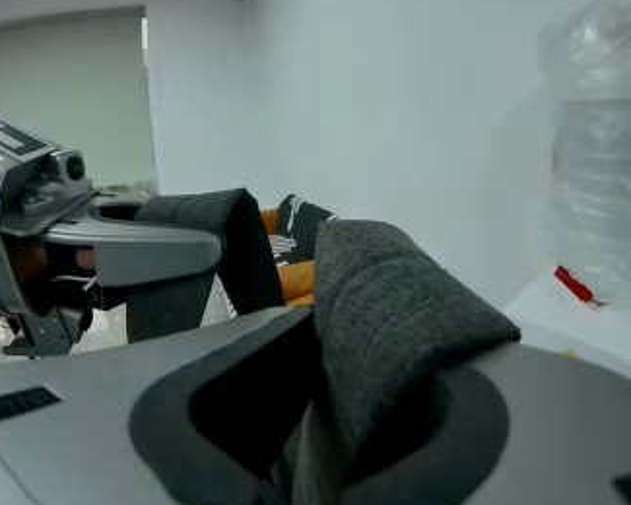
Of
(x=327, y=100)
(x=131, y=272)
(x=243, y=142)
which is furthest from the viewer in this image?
(x=243, y=142)

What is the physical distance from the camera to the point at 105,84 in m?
2.085

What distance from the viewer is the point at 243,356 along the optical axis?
80 millimetres

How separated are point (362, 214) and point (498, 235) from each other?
2.302 feet

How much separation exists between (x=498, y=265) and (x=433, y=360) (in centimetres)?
87.0

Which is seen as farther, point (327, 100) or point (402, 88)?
point (327, 100)

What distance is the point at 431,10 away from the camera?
0.668 m

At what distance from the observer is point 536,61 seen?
0.482 metres

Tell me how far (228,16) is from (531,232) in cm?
305.4

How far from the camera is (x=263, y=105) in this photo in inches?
92.05

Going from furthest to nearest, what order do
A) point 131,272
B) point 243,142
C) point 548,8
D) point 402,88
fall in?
point 243,142 → point 402,88 → point 548,8 → point 131,272

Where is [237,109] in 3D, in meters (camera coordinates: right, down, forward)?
(-0.776, -1.343, 2.555)

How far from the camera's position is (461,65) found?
671 mm

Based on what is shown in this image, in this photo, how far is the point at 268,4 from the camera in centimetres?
176.8

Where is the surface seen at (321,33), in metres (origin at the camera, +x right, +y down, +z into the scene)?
(0.024, -1.134, 1.253)

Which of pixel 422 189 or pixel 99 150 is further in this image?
pixel 99 150

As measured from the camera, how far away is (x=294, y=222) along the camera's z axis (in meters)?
2.032

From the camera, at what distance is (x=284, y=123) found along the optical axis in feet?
6.482

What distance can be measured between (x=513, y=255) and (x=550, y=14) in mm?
625

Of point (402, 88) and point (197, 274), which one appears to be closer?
point (197, 274)

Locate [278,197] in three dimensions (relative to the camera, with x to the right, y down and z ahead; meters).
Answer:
(-0.308, -0.448, 2.404)

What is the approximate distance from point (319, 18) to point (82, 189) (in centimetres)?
160.0

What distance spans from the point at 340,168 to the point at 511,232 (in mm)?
922
